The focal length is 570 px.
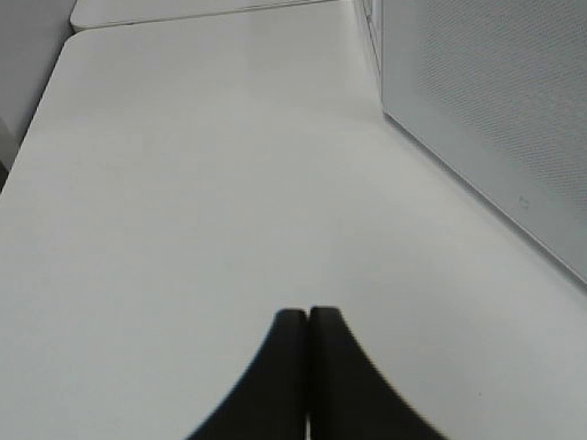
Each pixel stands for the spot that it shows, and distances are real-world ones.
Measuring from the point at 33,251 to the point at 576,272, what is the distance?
0.424 metres

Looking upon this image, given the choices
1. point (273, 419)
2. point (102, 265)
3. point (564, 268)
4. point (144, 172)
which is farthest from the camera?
point (144, 172)

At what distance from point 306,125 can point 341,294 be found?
0.197m

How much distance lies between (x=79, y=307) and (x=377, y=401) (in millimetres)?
402

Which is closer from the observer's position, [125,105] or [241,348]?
[241,348]

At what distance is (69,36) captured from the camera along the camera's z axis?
729 millimetres

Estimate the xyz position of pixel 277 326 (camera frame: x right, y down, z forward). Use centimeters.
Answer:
(-0.3, 2.0, 10.8)

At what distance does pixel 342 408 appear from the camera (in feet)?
0.263

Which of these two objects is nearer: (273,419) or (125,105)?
(273,419)

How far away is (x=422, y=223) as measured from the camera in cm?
45.6

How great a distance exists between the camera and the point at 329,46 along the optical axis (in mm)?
632

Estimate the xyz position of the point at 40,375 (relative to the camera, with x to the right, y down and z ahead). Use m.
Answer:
(-0.177, 0.108, 0.408)

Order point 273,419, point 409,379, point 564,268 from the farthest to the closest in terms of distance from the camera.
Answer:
point 564,268 → point 409,379 → point 273,419

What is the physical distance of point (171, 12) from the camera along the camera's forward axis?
71.9 cm

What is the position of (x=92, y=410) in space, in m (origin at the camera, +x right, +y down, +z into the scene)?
(-0.133, 0.126, 0.386)

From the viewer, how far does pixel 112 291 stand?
44.8 centimetres

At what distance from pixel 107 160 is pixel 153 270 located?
15.0 centimetres

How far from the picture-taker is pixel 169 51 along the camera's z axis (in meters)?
0.661

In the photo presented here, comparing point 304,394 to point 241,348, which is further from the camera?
point 241,348

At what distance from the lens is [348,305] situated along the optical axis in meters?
0.414

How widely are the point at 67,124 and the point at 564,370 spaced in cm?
50.5

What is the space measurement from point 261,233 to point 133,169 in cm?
15.3

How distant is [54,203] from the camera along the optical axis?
518mm
